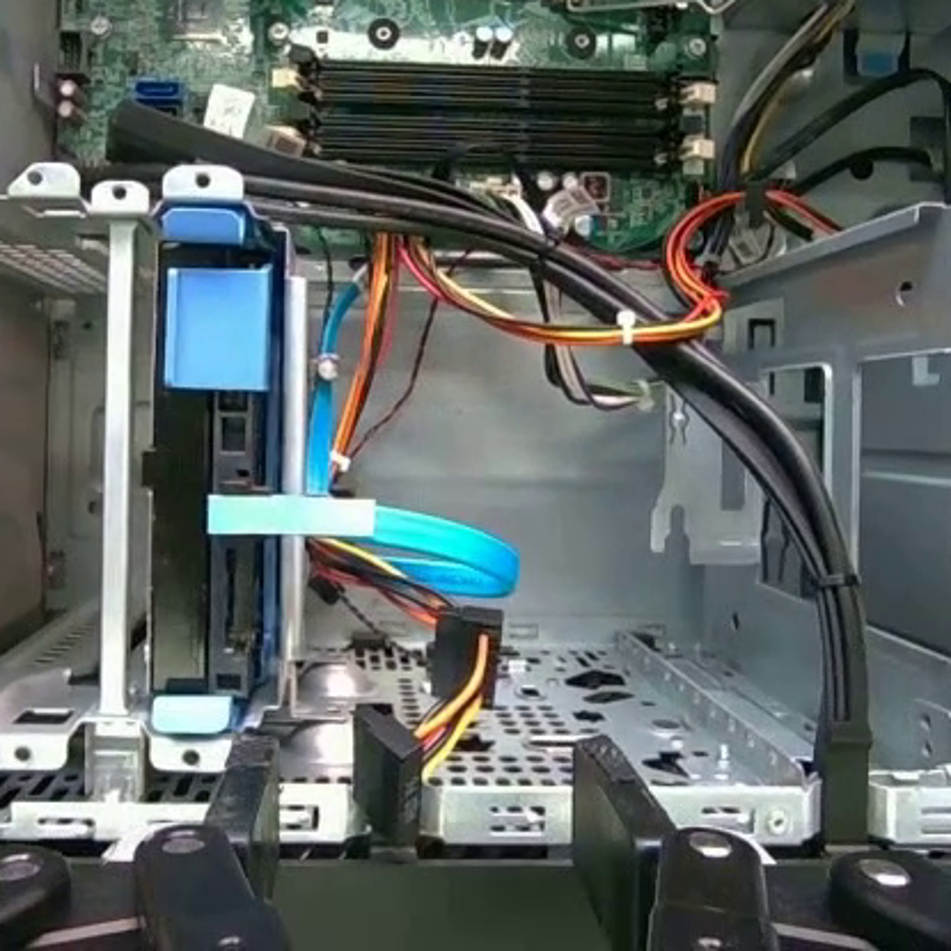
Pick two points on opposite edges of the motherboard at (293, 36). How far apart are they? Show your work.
Real size ≈ 24.4 cm
Edge pixels: (60, 26), (711, 55)
Size in the image = √((711 - 60)² + (55 - 26)²) = 652 px
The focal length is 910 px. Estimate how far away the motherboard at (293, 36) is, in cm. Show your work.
Distance = focal length × real size / size in the image = 910 × 24.4 / 652 = 34.1 cm
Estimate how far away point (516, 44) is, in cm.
33.9
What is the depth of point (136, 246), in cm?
20.2
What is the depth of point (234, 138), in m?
0.266
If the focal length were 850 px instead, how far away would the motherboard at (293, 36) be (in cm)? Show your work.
Distance = focal length × real size / size in the image = 850 × 24.4 / 652 = 31.8 cm
